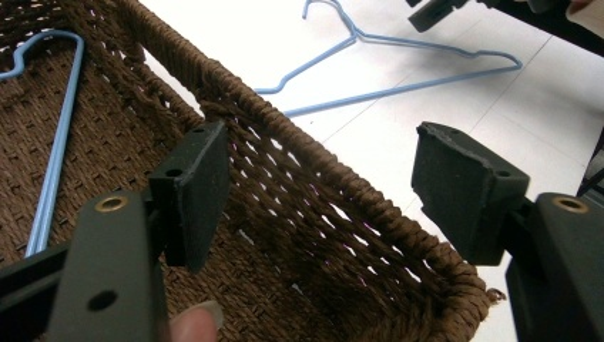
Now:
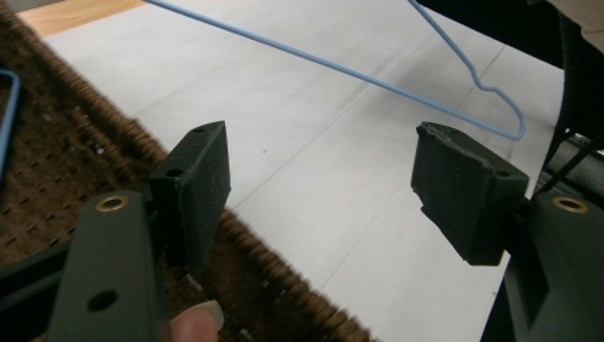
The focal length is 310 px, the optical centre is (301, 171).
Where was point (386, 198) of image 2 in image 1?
hidden
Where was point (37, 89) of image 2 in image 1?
[107, 45]
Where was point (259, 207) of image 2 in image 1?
hidden
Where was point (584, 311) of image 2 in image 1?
on the gripper
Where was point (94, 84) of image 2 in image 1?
hidden
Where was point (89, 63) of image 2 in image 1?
hidden
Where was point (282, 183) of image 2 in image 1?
hidden
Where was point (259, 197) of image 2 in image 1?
hidden
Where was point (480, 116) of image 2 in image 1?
[526, 103]
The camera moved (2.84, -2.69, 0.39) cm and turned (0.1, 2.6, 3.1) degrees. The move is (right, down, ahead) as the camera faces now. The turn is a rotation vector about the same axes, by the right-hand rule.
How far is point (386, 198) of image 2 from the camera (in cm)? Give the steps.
In image 1: hidden, so can't triangulate
Estimated depth ≈ 27.9 cm
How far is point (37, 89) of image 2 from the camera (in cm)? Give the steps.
In image 1: (107, 45)
Lens distortion: small
Corrected for the turn = (107, 45) rotated by (-0.1, -2.6, -3.1) degrees = (80, 53)
Shift in x = 80 - 37 = 43 px
Pixels from centre = 80 - 301 = -221 px
Depth = (focal length · move right - pixels from centre · move ahead) / shift = (310 · 2.84 - (-221) · 0.39) / 43 = (880.4 - (-86.19)) / 43 = 966.59 / 43 = 22.5 cm
